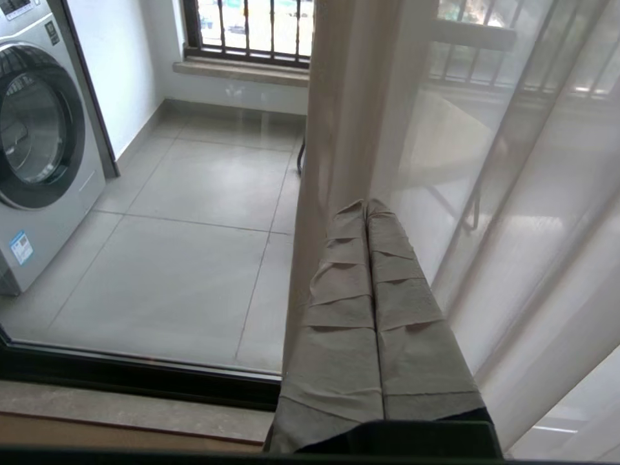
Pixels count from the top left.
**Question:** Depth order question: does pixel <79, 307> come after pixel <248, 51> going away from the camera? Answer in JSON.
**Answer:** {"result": false}

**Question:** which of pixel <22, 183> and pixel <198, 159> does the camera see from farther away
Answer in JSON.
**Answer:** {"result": "pixel <198, 159>"}

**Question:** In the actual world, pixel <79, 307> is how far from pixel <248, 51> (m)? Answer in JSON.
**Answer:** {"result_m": 1.45}

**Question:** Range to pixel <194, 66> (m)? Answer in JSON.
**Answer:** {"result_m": 2.07}

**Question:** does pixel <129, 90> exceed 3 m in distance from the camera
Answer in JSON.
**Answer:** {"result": false}

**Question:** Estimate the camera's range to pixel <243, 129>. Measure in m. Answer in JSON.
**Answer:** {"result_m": 2.10}

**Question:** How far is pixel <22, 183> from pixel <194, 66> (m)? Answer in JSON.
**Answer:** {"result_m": 1.10}

